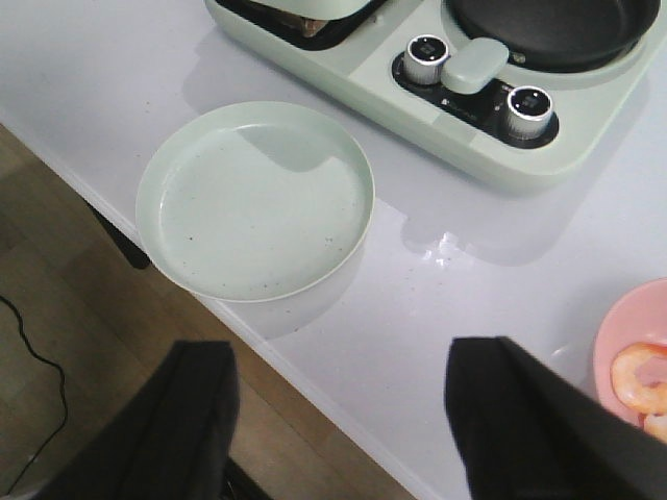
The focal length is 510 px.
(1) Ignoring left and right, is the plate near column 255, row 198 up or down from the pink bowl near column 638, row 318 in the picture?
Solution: Up.
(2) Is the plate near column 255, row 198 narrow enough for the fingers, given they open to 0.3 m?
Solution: Yes.
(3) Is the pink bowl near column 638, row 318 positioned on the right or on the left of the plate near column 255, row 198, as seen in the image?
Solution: Right.
